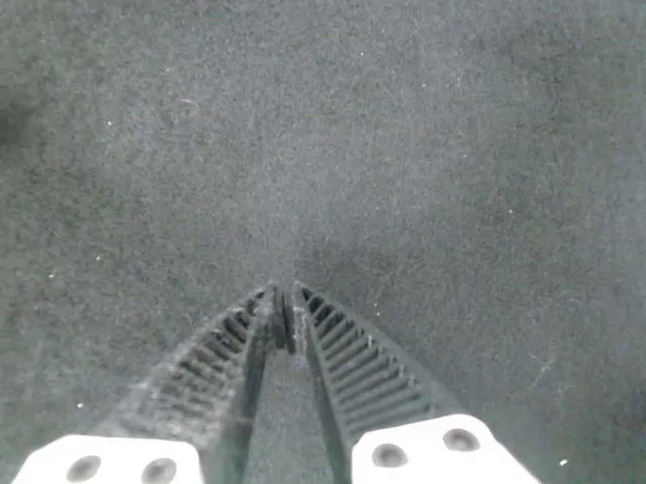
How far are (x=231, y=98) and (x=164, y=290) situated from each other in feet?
0.21

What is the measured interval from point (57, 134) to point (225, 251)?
64 mm

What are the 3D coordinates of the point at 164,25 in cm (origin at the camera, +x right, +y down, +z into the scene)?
(-4.9, -6.8, 14.9)

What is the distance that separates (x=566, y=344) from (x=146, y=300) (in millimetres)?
136

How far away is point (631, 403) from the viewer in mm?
151

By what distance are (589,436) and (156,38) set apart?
0.19 metres

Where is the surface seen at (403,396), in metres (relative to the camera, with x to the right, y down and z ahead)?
(0.017, 0.032, 0.090)

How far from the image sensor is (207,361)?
0.10m

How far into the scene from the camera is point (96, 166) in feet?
0.47

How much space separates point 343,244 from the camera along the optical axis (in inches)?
5.82

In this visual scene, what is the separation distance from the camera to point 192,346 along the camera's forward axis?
103 mm

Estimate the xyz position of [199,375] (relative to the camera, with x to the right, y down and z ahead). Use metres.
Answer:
(-0.024, 0.029, 0.095)

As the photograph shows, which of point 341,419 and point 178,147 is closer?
point 341,419

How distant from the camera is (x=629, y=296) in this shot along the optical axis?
0.500 feet

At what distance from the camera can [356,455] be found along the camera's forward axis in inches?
2.99

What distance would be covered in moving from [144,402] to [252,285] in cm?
6.1

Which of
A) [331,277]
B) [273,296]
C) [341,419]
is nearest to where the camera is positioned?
[341,419]

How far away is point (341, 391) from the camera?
0.09m

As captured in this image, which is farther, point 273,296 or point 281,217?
point 281,217

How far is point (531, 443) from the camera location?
5.83 inches

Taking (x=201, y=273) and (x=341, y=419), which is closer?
(x=341, y=419)

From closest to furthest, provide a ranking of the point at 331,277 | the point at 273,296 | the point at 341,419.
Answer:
the point at 341,419 < the point at 273,296 < the point at 331,277
